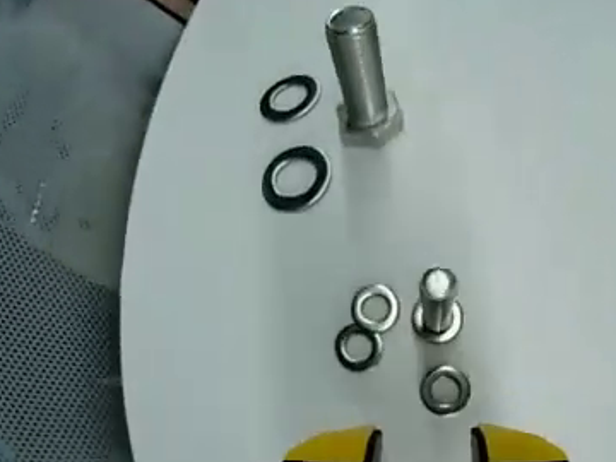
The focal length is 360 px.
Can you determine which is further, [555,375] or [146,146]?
[146,146]

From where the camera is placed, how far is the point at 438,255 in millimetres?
142

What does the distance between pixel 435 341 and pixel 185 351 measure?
118mm

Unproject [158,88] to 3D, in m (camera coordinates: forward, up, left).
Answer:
(0.293, 0.128, 0.143)

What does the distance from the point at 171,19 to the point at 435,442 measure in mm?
394

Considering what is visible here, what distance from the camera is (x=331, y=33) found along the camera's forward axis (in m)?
0.122

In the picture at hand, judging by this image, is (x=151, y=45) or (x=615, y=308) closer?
(x=615, y=308)

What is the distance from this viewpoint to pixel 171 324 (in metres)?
0.174

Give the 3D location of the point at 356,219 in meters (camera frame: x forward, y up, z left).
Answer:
(0.161, 0.005, -0.022)

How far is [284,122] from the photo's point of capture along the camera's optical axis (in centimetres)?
19.9

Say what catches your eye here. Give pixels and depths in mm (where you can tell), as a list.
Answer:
- large stud (358, 72): 136 mm
- small threaded stud (437, 303)

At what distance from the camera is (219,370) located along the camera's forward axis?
6.12 inches

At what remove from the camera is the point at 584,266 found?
0.391 feet

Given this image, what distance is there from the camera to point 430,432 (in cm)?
11.7

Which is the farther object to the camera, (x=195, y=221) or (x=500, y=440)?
(x=195, y=221)

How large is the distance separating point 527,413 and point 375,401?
0.061m

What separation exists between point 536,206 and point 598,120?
0.073 metres

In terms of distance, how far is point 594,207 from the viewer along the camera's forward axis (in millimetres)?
127
